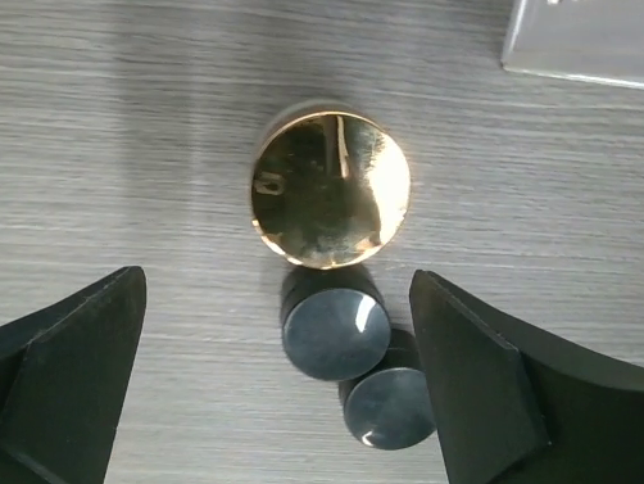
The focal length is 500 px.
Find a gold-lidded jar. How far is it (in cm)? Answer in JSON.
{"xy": [331, 175], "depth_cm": 16.7}
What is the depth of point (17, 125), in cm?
20.3
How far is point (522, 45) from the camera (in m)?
0.19
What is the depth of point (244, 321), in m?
0.24
